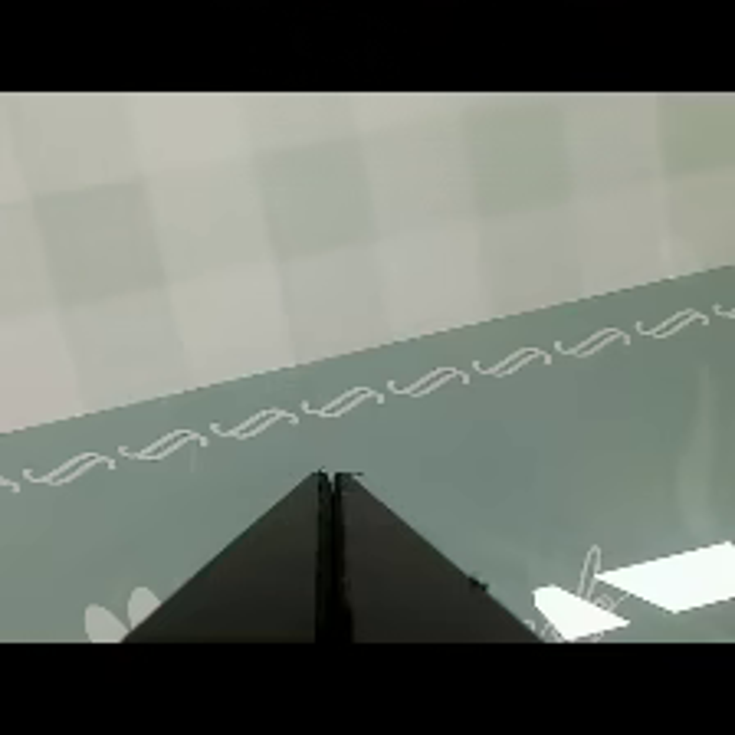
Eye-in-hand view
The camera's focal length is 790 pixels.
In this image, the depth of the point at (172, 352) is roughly 29 cm.
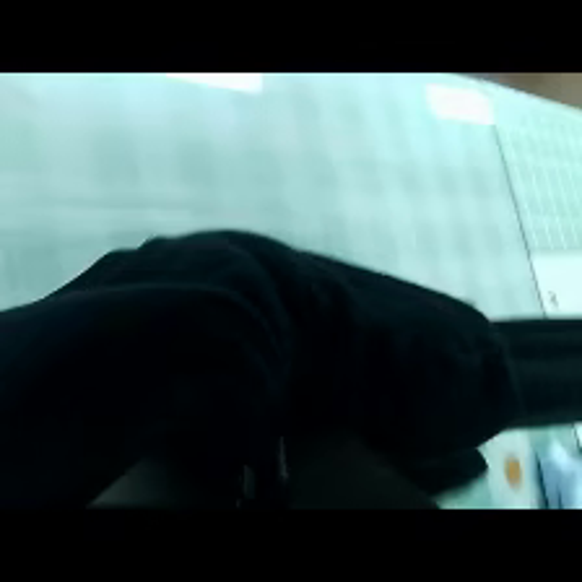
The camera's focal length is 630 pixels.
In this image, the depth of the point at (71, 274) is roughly 45 cm.
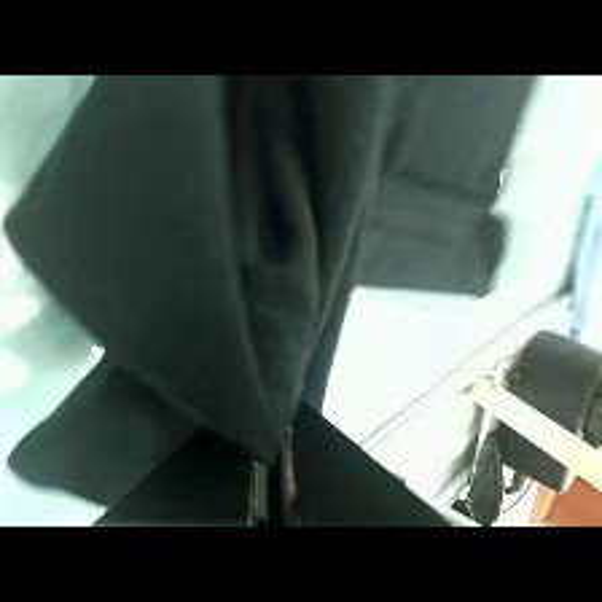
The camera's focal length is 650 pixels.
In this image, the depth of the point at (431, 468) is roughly 56 cm.
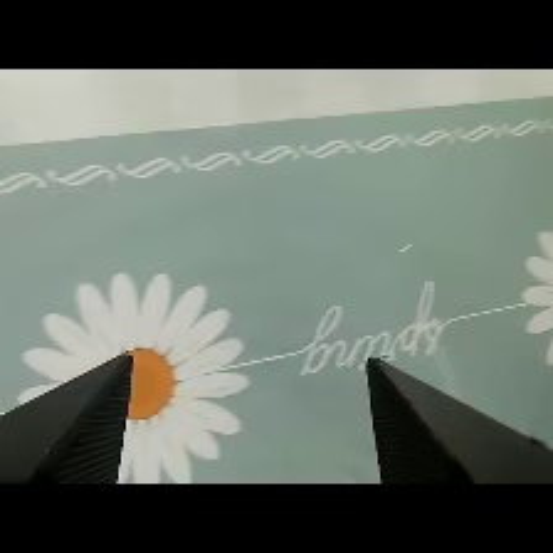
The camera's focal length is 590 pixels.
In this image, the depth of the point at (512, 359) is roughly 40 cm.
